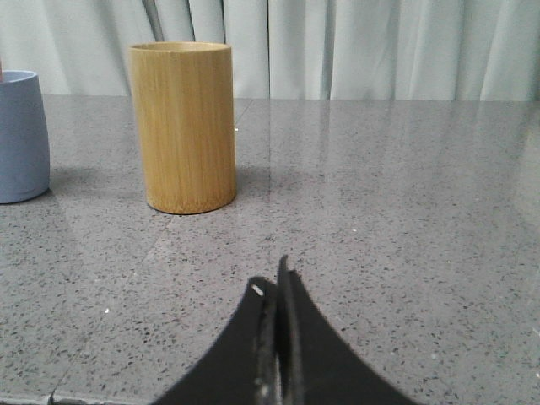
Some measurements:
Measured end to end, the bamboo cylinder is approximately one hundred forty-nine millimetres.
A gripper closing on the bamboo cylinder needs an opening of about seventy-five millimetres.
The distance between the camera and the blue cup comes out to three hundred sixty-two millimetres.
